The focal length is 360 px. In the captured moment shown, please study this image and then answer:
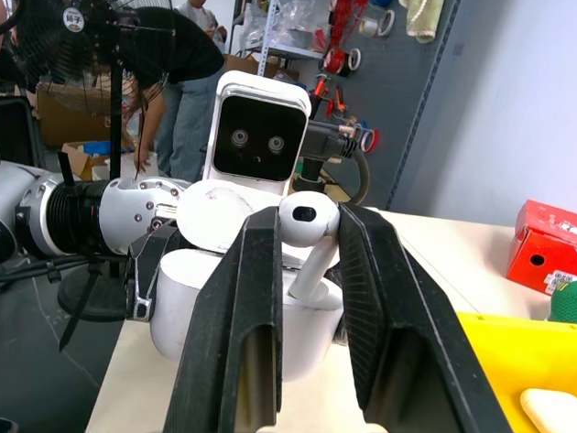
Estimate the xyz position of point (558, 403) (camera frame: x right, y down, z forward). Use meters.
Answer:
(0.227, 0.157, 0.303)

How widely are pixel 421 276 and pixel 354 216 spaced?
0.024m

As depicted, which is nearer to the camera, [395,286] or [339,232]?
[395,286]

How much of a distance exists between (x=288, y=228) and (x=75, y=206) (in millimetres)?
220

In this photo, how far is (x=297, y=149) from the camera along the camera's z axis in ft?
0.559

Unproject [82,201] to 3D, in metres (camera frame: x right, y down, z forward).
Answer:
(-0.147, -0.011, 0.253)

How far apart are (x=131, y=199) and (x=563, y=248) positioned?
59.3cm

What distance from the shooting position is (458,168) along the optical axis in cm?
111.2

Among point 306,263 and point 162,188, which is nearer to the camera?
point 306,263

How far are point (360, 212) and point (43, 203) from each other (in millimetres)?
244

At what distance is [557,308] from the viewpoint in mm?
444

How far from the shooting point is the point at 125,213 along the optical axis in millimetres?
250

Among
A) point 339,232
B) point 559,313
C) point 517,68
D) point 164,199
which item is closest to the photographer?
point 339,232

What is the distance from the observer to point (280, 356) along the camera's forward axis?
0.206 ft

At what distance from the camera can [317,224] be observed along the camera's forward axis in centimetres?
9.3

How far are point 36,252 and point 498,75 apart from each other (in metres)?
1.141

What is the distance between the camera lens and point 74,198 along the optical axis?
0.252 metres

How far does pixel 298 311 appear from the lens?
0.341ft

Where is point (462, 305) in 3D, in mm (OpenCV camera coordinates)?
(233, 118, 479)

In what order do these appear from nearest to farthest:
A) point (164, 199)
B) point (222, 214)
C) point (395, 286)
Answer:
point (395, 286) < point (222, 214) < point (164, 199)

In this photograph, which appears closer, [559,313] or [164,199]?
[164,199]

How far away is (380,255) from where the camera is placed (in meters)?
0.071

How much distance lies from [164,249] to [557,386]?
1.264 ft
